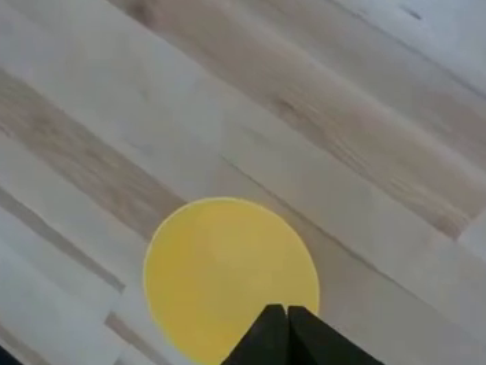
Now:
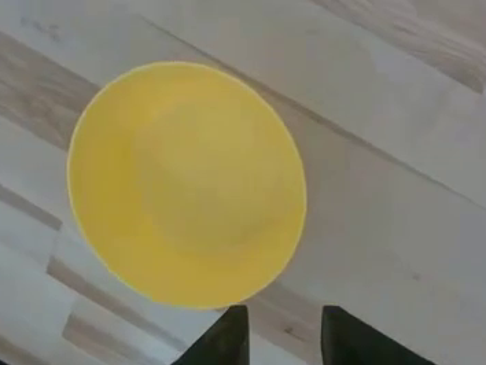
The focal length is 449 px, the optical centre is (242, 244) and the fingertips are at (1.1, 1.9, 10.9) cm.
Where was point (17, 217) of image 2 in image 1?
[89, 277]
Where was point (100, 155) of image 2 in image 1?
[171, 249]
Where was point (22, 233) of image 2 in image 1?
[91, 290]
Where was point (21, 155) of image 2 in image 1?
[102, 231]
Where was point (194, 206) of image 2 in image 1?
[234, 293]
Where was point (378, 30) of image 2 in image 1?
[382, 186]
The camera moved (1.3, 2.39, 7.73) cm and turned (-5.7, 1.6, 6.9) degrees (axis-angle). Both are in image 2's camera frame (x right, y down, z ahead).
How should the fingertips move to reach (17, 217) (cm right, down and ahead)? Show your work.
In image 1: (89, 277)
Lens distortion: small
Without the rotation = (89, 277) rotated by (5.7, -1.6, -6.9) degrees = (78, 251)
Parallax in x = 78 − 17 = 61 px
Pixels from centre = 78 − 242 = -164 px
Depth = (focal length × move right − pixels from centre × move ahead) ÷ parallax = (449 × 1.3 − (-164) × 7.73) ÷ 61 = (583.7 − (-1267.72)) ÷ 61 = 1851.42 ÷ 61 = 30.4 cm
Right of the camera ≈ -15.5 cm
Down from the camera ≈ -1.8 cm
Offset = (right, down, depth) − fingertips = (-15.5, -1.8, 30.4) − (1.1, 1.9, 10.9) = (-16.6, -3.7, 19.5) cm
Would the fingertips close on that exact spot? no
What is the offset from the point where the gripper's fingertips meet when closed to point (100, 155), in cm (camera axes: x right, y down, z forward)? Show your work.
In image 1: (171, 249)
Lens distortion: small
Without the rotation = (171, 249) rotated by (5.7, -1.6, -6.9) degrees = (156, 214)
Parallax in y = 214 − 155 = 59 px
Pixels from centre = 214 − 244 = -30 px
Depth = (focal length × move down − pixels from centre × move ahead) ÷ parallax = (449 × 2.39 − (-30) × 7.73) ÷ 59 = (1073.11 − (-231.9)) ÷ 59 = 1305.01 ÷ 59 = 22.1 cm
Right of the camera = (x − centre x) × depth ÷ focal length = (100 − 242) × 22.1 ÷ 449 = -7.0 cm
Down from the camera = (y − centre y) × depth ÷ focal length = (155 − 244) × 22.1 ÷ 449 = -4.4 cm
Offset = (right, down, depth) − fingertips = (-7.0, -4.4, 22.1) − (1.1, 1.9, 10.9) = (-8.1, -6.3, 11.2) cm
Would the fingertips close on that exact spot? no
